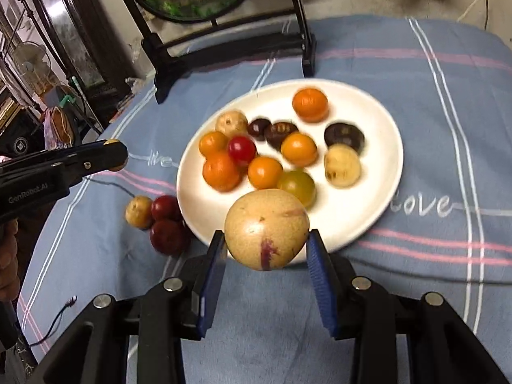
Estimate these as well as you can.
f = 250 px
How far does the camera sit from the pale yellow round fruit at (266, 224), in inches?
~4.0 in
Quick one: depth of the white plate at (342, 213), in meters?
~0.225 m
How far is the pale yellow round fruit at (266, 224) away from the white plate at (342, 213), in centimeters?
~14.3 cm
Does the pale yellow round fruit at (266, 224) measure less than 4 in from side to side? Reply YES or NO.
YES
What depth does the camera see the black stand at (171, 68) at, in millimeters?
~527 mm
